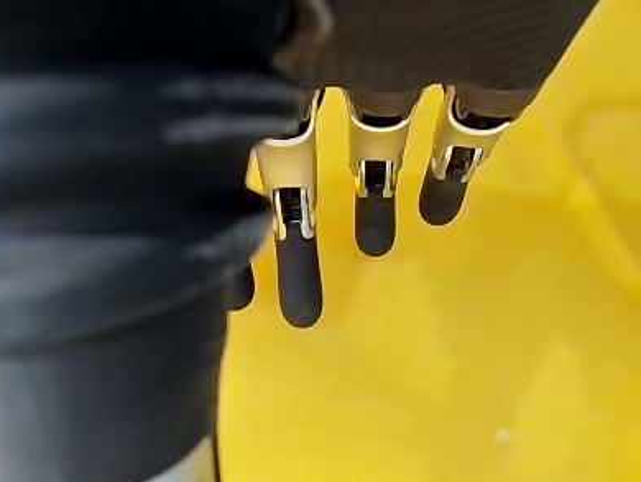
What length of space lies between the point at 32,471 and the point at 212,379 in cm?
2.1

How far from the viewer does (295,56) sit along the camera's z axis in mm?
65

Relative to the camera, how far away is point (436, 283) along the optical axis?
206mm

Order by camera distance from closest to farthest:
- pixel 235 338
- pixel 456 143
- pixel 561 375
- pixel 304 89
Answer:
1. pixel 304 89
2. pixel 456 143
3. pixel 235 338
4. pixel 561 375

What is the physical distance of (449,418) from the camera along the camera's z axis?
0.680 ft

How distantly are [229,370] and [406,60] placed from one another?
0.410 ft

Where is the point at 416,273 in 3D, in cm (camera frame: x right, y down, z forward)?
(4.0, 1.4, 20.2)

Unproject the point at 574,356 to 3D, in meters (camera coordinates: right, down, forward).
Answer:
(0.122, 0.055, 0.232)

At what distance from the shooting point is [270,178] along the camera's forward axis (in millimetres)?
135

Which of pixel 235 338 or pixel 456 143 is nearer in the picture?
pixel 456 143

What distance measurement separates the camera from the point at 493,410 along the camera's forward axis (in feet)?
0.706

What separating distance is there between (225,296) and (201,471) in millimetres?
23

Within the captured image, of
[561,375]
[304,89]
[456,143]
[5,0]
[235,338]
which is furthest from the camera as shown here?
[561,375]

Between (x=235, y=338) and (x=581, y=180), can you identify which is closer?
(x=235, y=338)

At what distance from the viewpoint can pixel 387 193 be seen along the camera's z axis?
0.160m

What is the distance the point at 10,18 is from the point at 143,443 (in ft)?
0.141

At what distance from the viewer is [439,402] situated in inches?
8.11

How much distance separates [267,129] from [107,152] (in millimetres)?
20

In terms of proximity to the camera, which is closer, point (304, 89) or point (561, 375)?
point (304, 89)

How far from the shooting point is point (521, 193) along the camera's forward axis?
0.226 meters

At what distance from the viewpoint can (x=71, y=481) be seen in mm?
52

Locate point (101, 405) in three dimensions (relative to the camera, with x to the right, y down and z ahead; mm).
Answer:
(-23, 17, 52)
